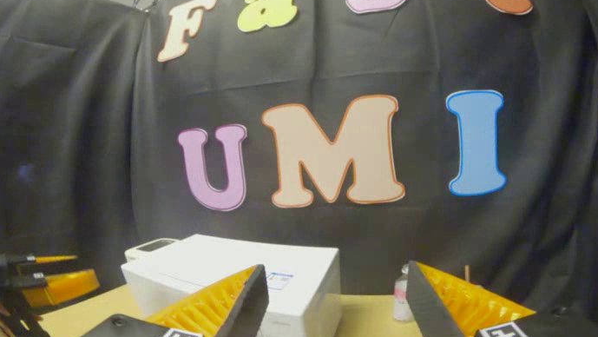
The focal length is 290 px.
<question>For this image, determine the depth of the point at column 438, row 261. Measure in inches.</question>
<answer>25.5</answer>
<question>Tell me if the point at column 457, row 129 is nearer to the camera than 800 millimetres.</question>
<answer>yes</answer>
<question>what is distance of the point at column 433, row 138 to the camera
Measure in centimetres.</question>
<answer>61.5</answer>
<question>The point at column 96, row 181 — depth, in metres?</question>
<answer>0.894</answer>
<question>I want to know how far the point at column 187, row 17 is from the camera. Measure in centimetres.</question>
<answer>89.6</answer>
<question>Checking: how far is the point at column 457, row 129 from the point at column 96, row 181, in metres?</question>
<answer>1.251</answer>
